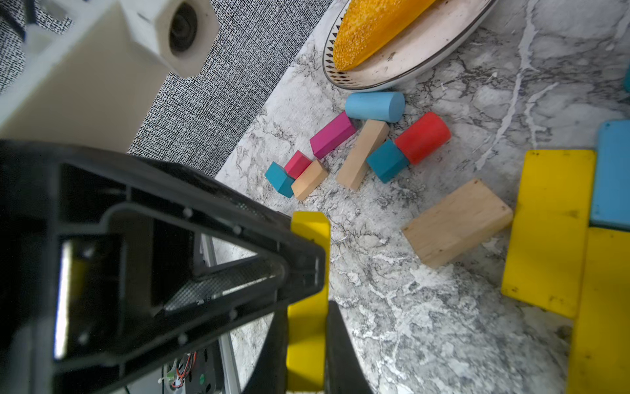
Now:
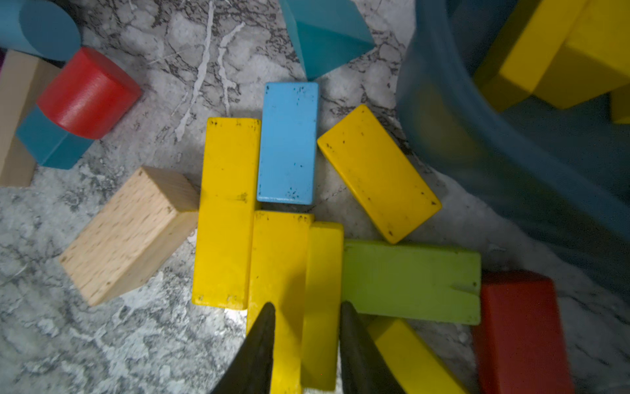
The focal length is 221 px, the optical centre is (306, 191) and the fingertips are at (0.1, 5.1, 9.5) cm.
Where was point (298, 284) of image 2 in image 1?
out of view
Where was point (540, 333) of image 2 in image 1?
out of view
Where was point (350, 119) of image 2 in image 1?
out of view
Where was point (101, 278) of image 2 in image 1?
[435, 246]
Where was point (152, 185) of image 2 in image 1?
[486, 190]
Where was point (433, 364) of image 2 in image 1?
out of view
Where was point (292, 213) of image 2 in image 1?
out of view
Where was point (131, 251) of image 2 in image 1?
[463, 232]
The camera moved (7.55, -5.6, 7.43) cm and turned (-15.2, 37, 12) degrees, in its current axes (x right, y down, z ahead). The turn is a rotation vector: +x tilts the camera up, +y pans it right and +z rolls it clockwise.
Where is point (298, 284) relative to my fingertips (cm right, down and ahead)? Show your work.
In image 1: out of view, so can't triangulate
Depth by eye: about 10.5 cm
Right of the camera: about -0.4 cm
Down from the camera: about 4.1 cm
Offset = (right, down, depth) - fingertips = (-0.4, 4.1, 10.5) - (0.1, 5.1, 9.5) = (-0.5, -1.0, 1.0) cm
Between the fingers? maybe
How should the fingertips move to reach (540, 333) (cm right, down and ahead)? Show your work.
In image 1: out of view, so can't triangulate
Depth by eye: about 9.3 cm
Right of the camera: about 9.9 cm
Down from the camera: about 5.6 cm
Offset = (right, down, depth) - fingertips = (9.9, 5.6, 9.3) - (0.1, 5.1, 9.5) = (9.8, 0.5, -0.2) cm
Between the fingers? no
